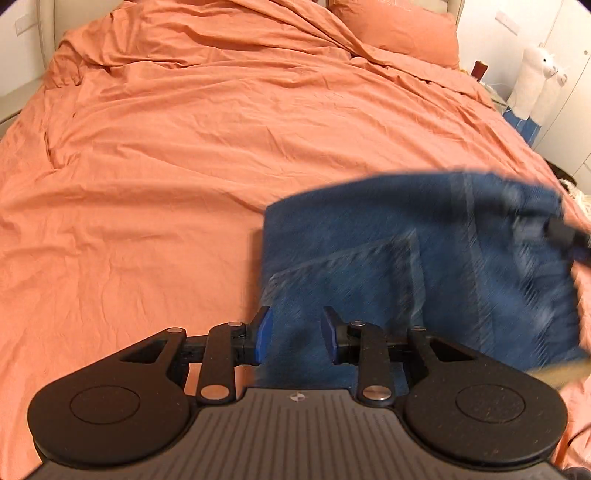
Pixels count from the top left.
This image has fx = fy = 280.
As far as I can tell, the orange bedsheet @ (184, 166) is 34.2 centimeters from the camera.
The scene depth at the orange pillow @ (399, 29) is 75.1 centimeters.
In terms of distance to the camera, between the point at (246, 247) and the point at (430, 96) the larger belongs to the point at (430, 96).
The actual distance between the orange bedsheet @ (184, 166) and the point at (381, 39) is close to 89.3 centimeters.
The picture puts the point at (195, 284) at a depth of 26.4 centimeters.
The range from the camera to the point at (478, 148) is 52.3 centimeters.
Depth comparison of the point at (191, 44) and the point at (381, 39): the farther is the point at (381, 39).
